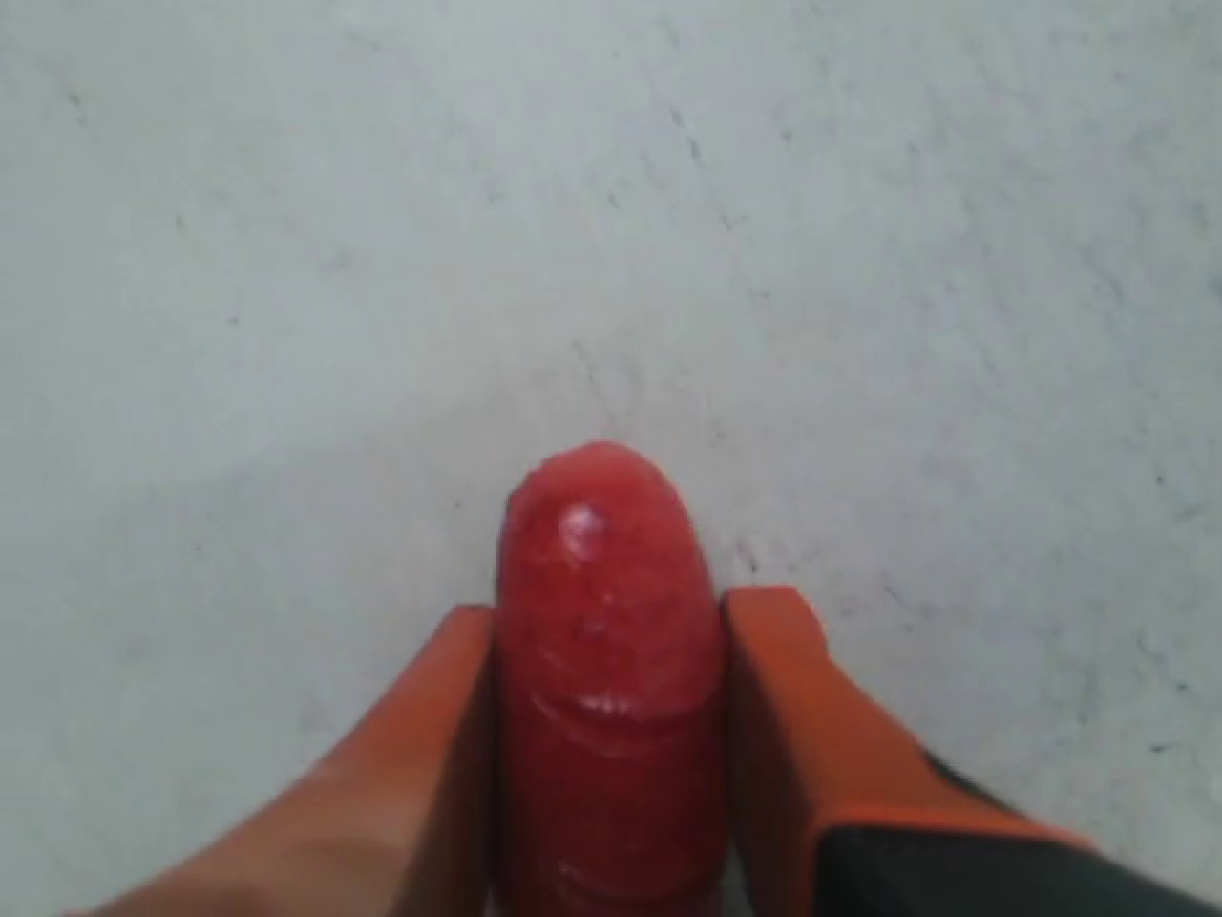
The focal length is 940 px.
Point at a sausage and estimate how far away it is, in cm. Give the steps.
Position in the image: (608, 621)
Edges: (499, 680), (722, 680)
Size in pixels = 722 − 499 = 223 px
Actual size ≈ 2.4 cm
Distance = focal length × actual size / size in pixels = 940 × 2.4 / 223 = 10.1 cm
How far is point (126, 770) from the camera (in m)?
0.14
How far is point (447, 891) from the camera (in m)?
0.06
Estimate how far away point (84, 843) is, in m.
0.14
